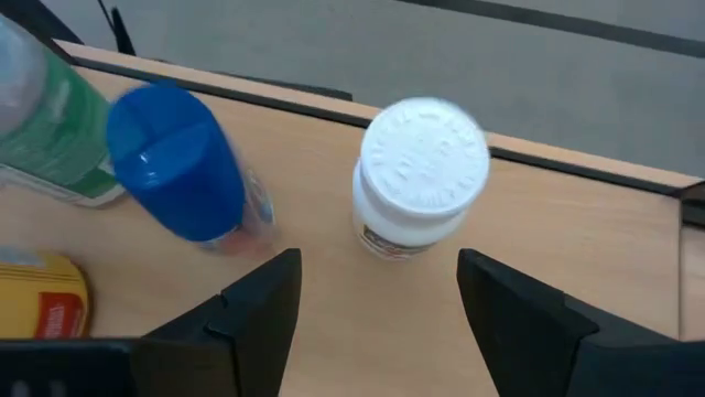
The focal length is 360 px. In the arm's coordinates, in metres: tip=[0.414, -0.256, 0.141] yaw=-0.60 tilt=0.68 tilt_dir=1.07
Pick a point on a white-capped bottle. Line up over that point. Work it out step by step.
White-capped bottle: at (419, 175)
Going straight down, the gripper lands at: (383, 288)
Gap right in the picture ~ 0.012 m
Gap up in the picture ~ 0.030 m
Picture right, in the arm's axes = (cos(yaw), sin(yaw)) = (cos(-0.60), sin(-0.60)) = (0.825, -0.565)
Picture up, in the arm's axes = (-sin(yaw), cos(yaw)) = (0.565, 0.825)
Move = gap right * picture right + gap up * picture up = 0.012 * (0.825, -0.565) + 0.030 * (0.565, 0.825) = (0.027, 0.018) m
Target = tip + move = (0.414, -0.256) + (0.027, 0.018) = (0.441, -0.238) m
Distance to move = sqrt(0.027**2 + 0.018**2) = 0.032 m
Lined up before moving (within 0.02 m)? 0.032 >= 0.02, so no
